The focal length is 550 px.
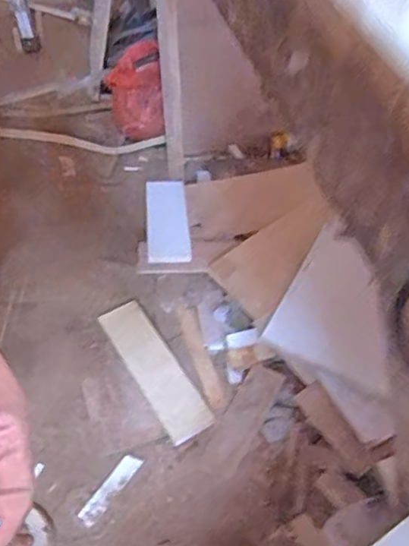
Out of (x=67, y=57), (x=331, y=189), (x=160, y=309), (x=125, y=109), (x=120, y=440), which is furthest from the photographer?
(x=67, y=57)

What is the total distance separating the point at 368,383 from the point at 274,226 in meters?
0.454

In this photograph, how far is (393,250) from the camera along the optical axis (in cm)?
39.6

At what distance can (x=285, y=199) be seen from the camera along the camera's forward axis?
4.068 ft

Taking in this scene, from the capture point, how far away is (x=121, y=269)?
3.898 ft

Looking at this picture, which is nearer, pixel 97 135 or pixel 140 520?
pixel 140 520

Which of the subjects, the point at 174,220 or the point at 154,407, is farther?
the point at 174,220

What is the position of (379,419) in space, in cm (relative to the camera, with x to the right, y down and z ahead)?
(26.7, 22.2, 82.0)

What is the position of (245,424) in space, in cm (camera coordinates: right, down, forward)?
(7.1, 25.7, 93.3)

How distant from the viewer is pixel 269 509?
85.3 cm

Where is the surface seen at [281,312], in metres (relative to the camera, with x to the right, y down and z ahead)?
(0.134, 0.068, 0.940)

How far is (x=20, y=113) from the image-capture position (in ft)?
5.335

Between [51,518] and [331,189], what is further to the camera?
[51,518]

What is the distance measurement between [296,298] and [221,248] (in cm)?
22.4

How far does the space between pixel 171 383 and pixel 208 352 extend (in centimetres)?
9.1

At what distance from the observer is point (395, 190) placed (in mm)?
359

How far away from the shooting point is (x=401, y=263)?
39.2 centimetres

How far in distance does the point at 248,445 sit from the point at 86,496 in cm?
27.5

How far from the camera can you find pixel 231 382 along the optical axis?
99.6cm

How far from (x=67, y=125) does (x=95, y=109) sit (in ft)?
0.286

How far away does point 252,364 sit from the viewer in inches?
38.32

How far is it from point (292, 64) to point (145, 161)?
3.073 feet

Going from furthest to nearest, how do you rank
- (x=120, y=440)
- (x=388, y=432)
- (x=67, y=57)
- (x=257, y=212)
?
(x=67, y=57) → (x=257, y=212) → (x=120, y=440) → (x=388, y=432)
